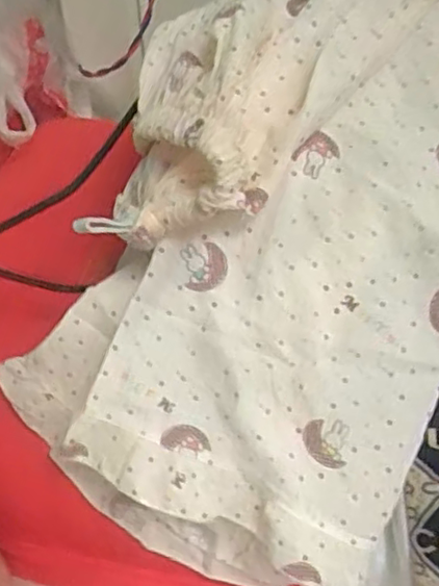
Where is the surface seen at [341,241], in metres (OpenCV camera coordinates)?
(0.061, -0.025, 0.358)

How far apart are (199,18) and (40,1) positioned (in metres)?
0.334

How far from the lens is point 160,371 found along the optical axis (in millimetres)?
360

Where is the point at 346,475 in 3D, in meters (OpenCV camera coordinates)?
(0.066, 0.095, 0.359)

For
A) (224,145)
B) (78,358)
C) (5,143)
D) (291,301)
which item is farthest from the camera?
(5,143)

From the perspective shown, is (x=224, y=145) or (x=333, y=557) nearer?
(x=224, y=145)

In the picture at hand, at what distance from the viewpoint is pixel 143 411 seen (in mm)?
361

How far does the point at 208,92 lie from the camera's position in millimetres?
334

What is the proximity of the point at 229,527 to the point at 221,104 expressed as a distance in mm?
232

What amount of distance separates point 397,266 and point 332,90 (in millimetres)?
94

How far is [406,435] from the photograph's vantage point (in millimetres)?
360

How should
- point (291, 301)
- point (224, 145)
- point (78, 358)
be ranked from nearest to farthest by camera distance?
point (224, 145)
point (291, 301)
point (78, 358)

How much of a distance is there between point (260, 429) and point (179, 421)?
43 mm

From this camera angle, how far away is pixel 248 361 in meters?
0.355

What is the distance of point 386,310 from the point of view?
1.173 feet

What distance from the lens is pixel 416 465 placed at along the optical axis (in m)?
0.369

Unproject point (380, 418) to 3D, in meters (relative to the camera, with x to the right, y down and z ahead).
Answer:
(0.082, 0.065, 0.359)

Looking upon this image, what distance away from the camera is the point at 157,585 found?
427mm

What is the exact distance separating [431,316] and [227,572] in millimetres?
189

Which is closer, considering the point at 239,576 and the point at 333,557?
the point at 333,557

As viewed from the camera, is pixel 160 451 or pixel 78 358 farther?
pixel 78 358

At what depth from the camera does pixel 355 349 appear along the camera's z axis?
0.354m

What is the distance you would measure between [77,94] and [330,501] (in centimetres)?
46.3
